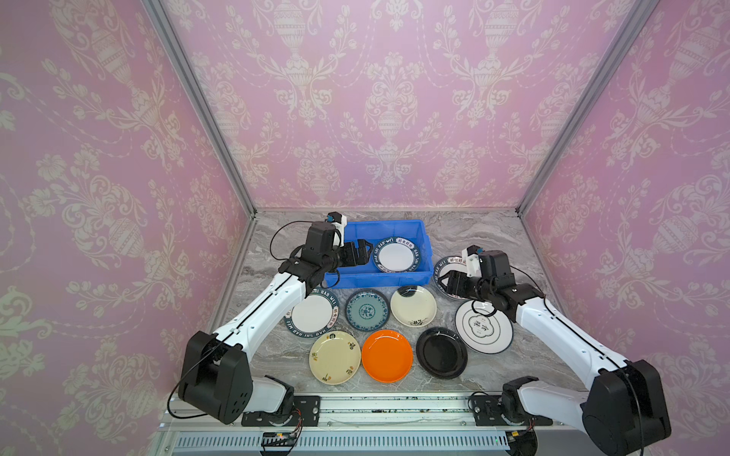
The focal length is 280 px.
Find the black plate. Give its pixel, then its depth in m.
(442, 354), 1.136 m
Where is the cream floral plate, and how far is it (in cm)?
(334, 356), 84.8 cm
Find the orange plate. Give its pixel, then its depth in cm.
(387, 355), 83.0 cm
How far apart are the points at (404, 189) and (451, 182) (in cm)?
19.1
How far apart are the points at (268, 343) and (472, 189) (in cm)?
96.3
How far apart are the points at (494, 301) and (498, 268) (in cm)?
7.5
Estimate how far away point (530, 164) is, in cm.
109.7
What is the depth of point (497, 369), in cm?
82.3
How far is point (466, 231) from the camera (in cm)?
116.6
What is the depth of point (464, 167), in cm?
110.3
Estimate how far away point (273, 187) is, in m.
1.196
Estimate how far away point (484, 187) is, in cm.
119.0
